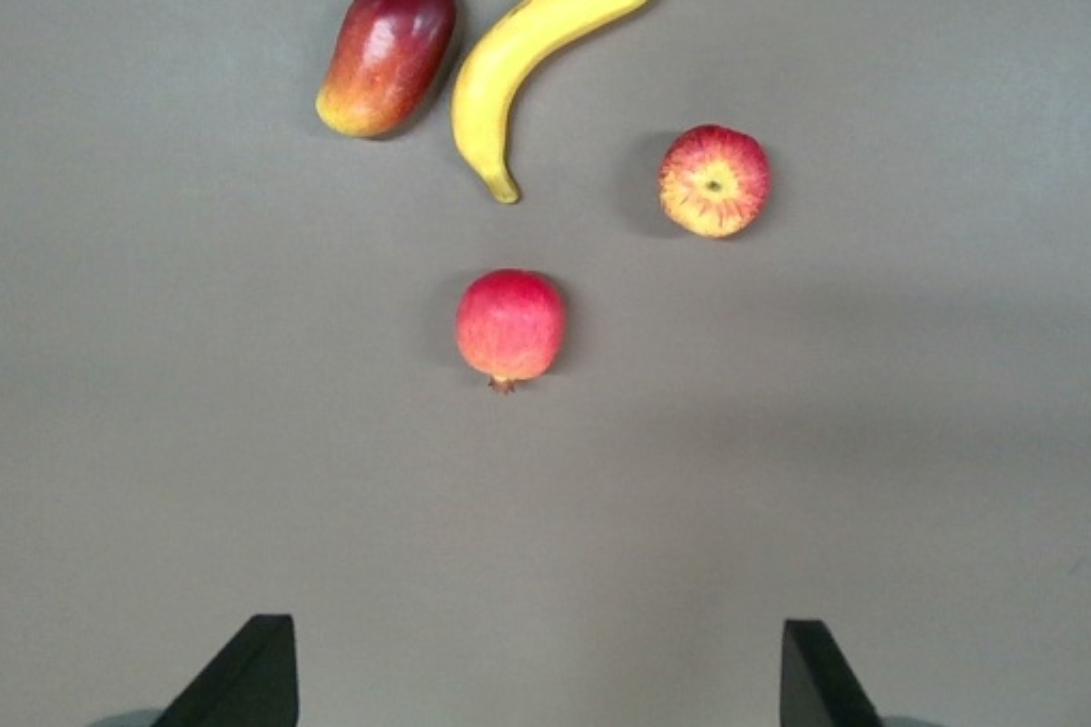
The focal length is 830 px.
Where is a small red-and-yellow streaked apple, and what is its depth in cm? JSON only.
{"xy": [712, 182], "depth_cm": 53.6}
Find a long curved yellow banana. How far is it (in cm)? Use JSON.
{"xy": [535, 54], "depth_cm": 55.2}
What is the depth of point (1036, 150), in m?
0.582
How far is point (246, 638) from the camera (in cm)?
13.9
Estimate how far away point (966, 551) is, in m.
0.649
